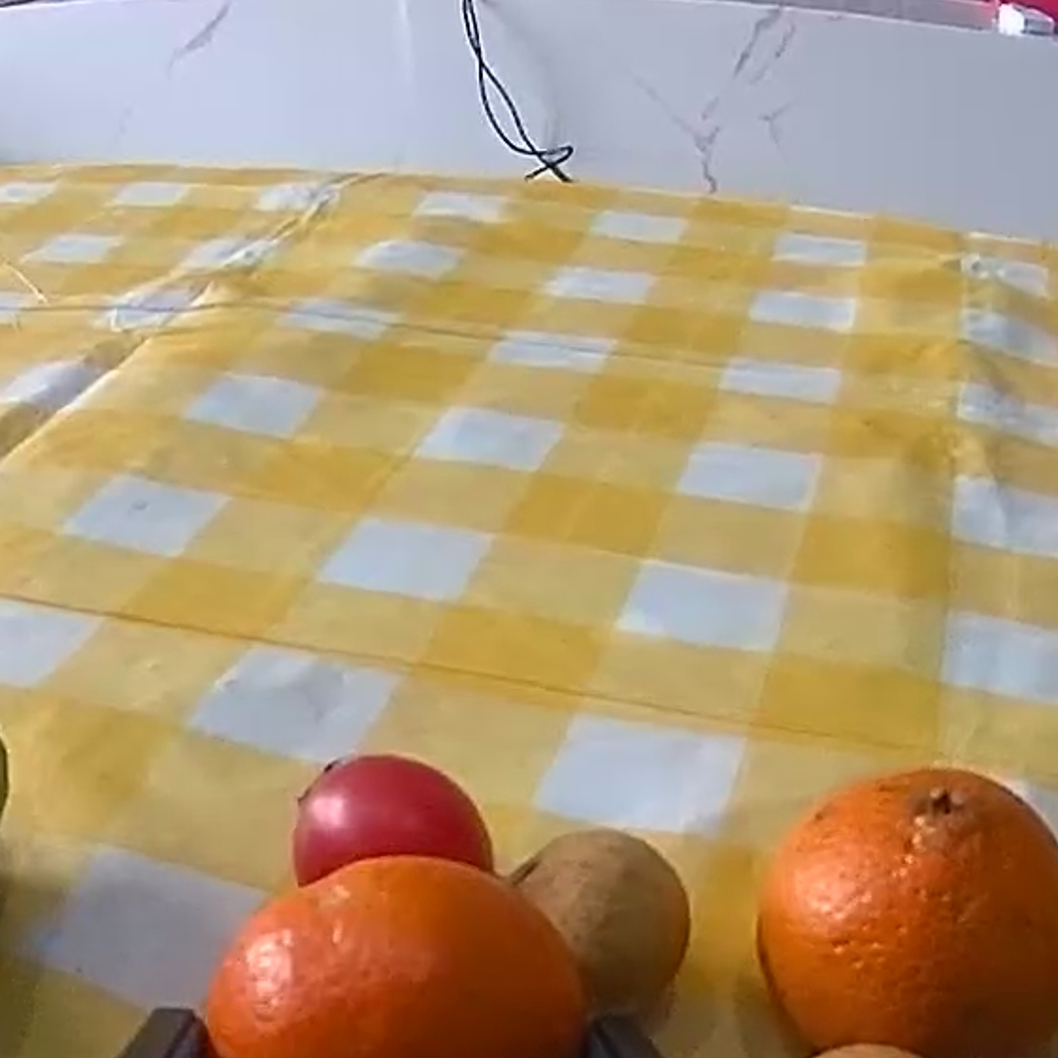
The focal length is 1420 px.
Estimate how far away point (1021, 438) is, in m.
0.326
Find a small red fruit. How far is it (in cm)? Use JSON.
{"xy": [372, 806], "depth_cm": 19.5}
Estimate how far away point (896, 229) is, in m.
0.454
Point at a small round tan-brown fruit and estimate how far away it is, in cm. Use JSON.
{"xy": [611, 900], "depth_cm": 18.0}
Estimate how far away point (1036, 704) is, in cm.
24.1
